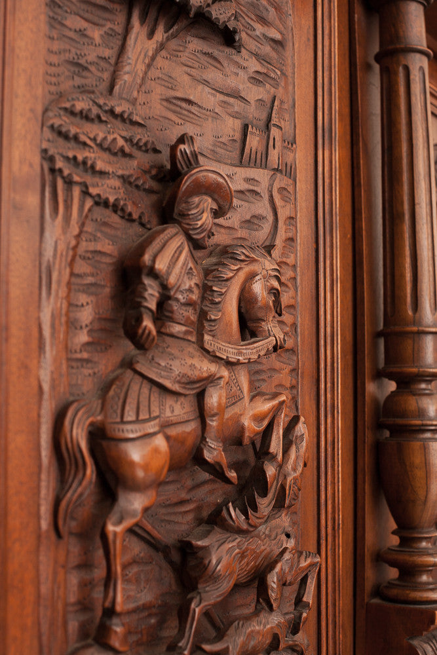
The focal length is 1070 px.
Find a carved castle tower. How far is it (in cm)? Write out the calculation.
Position in the image: (268, 146)
Opposite edges: (274, 96), (287, 177)
Span in the image = sqrt((287 - 274)**2 + (177 - 96)**2) = 82 px
Actual span ~ 5.9 cm
Depth = focal length * actual span / span in the image = 1070 * 5.9 / 82 = 77.0 cm
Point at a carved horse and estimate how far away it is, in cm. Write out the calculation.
Position in the image: (171, 429)
Opposite edges: (95, 638), (272, 262)
Span in the image = sqrt((272 - 95)**2 + (638 - 262)**2) = 416 px
Actual span ~ 24.7 cm
Depth = focal length * actual span / span in the image = 1070 * 24.7 / 416 = 63.5 cm
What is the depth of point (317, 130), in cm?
84.3
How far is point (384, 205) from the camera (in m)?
0.91
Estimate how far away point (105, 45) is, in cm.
65.4
